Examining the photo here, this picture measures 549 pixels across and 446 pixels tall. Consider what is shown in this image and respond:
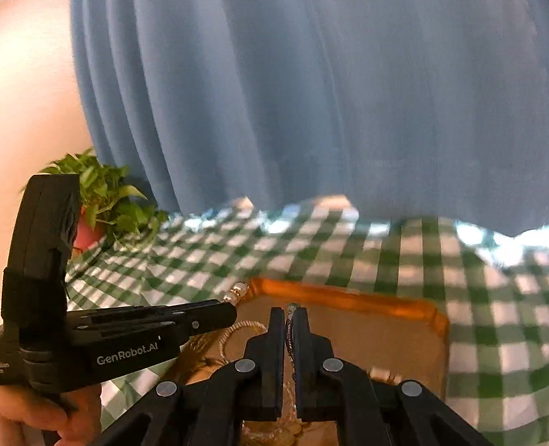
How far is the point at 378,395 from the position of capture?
59mm

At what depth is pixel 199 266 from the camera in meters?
0.408

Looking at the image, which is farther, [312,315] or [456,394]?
[312,315]

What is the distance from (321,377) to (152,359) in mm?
77

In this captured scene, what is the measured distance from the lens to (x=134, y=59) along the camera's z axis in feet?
1.466

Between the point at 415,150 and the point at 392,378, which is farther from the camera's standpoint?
the point at 415,150

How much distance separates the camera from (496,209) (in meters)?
0.249

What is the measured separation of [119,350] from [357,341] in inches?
8.22

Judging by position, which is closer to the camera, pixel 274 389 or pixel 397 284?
pixel 274 389

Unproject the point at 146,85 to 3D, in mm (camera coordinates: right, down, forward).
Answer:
(-304, -332, 485)

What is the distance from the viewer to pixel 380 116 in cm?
29.2

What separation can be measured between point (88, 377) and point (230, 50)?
45.6 centimetres

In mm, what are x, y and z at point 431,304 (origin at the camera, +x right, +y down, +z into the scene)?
(158, 79, 210)

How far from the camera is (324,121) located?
406 mm

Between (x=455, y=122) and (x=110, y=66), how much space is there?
2.579ft

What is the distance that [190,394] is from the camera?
0.064m

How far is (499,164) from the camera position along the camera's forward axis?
0.737ft
